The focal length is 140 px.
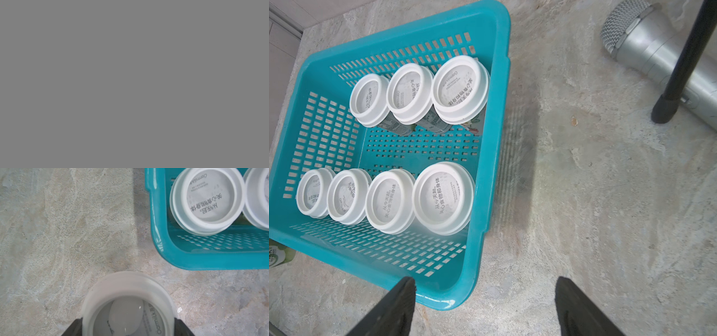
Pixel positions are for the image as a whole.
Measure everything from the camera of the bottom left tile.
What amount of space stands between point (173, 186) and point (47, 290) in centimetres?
21.9

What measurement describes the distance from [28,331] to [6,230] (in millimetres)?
148

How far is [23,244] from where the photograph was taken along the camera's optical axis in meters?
0.21

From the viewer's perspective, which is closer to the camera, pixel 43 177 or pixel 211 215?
pixel 211 215

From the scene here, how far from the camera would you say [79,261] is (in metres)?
0.21

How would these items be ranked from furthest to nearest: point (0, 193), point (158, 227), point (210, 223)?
1. point (0, 193)
2. point (210, 223)
3. point (158, 227)

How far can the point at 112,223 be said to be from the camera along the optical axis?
21.1 cm

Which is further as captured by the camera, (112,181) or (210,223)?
(112,181)

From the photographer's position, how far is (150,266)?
216mm

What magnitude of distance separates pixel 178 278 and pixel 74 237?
17.0 cm

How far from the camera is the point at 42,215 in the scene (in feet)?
0.68

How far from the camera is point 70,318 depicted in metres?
0.21

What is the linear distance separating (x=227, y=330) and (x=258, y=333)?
1.87 inches

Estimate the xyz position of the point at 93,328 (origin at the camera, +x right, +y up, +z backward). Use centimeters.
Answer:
(-2.4, -4.2, -8.4)

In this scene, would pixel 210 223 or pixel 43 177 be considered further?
pixel 43 177

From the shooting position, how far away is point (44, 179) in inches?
8.04

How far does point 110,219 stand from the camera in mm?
211

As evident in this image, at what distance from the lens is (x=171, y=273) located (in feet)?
0.71

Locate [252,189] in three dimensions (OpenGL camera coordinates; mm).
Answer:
(116, 58, -138)

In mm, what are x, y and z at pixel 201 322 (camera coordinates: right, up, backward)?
(102, -101, -222)

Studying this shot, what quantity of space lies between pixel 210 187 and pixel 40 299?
265 millimetres

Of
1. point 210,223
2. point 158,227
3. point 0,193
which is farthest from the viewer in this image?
point 0,193

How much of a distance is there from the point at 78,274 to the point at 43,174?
0.504ft
